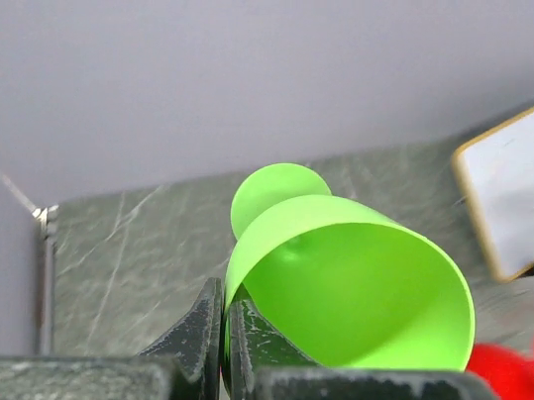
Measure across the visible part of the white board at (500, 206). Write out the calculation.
True size ~ 21.9 cm
Edge pixels: (500, 126), (500, 280)
Size in the image = 280 - 126 = 154 px
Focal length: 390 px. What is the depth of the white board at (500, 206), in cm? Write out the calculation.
Depth = focal length * true size / size in the image = 390 * 21.9 / 154 = 55.5 cm
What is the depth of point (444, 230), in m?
0.626
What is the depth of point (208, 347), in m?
0.085
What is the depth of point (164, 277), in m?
0.600
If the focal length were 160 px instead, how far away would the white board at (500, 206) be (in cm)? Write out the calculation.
Depth = focal length * true size / size in the image = 160 * 21.9 / 154 = 22.8 cm
